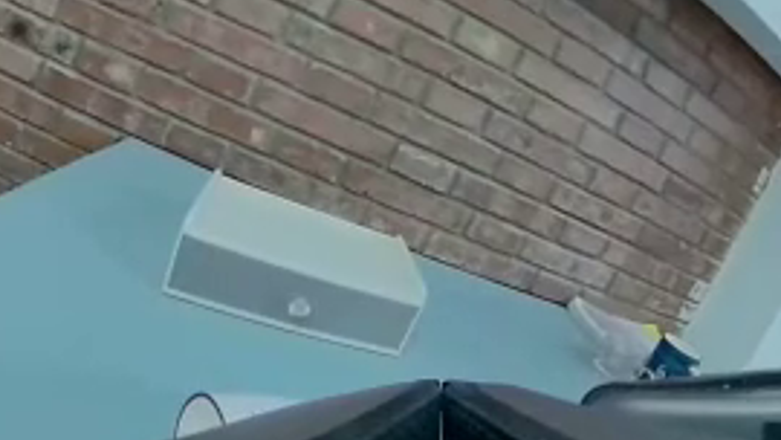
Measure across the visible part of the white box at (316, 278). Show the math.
Physical size ≈ 23.4 cm
Endpoints: (180, 229), (417, 315)
Size in the image = √((417 − 180)² + (315 − 229)²) = 252 px
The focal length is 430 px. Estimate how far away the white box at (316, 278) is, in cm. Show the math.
Depth = focal length × physical size / size in the image = 430 × 23.4 / 252 = 39.9 cm
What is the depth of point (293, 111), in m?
0.658
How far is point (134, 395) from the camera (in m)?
0.242
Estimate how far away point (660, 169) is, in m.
0.815
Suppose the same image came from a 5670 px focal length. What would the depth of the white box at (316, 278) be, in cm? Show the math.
Depth = focal length × physical size / size in the image = 5670 × 23.4 / 252 = 526.5 cm
